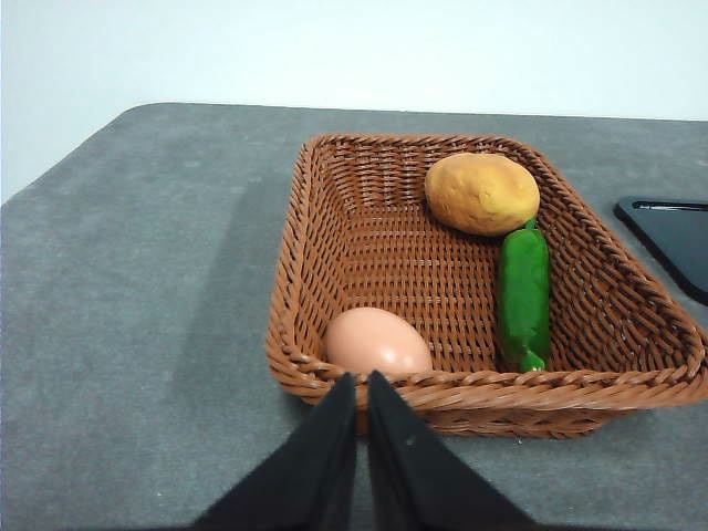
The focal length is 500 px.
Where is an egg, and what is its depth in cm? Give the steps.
Position in the image: (376, 344)
Edges: (324, 339), (425, 342)
Size in pixels = sqrt((425 - 324)^2 + (342 - 339)^2) = 101 px
Actual size ≈ 4.9 cm
Depth = focal length * actual size / size in pixels = 500 * 4.9 / 101 = 24.3 cm
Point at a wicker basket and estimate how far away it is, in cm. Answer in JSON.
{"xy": [331, 222], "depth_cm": 36.8}
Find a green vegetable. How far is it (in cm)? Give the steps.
Position in the image: (523, 297)
Edges: (497, 296), (549, 295)
Size in pixels = sqrt((549 - 497)^2 + (296 - 295)^2) = 52 px
Actual size ≈ 2.9 cm
Depth = focal length * actual size / size in pixels = 500 * 2.9 / 52 = 27.9 cm
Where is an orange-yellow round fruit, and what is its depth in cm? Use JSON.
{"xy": [482, 193], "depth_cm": 35.0}
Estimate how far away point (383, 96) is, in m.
0.701
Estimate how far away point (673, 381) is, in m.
0.204
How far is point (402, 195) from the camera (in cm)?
43.5
